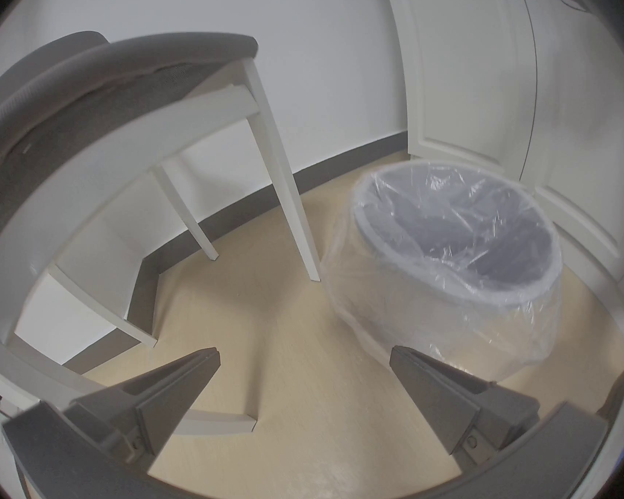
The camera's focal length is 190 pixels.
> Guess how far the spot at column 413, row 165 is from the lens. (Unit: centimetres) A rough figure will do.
About 24 centimetres.
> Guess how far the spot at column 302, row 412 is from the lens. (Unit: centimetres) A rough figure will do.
About 25 centimetres.
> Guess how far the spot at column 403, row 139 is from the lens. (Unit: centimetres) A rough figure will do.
About 86 centimetres.
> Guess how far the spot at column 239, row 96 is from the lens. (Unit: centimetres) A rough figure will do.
About 16 centimetres.
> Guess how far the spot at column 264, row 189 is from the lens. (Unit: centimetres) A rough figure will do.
About 68 centimetres.
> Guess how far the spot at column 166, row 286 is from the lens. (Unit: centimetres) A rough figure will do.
About 55 centimetres.
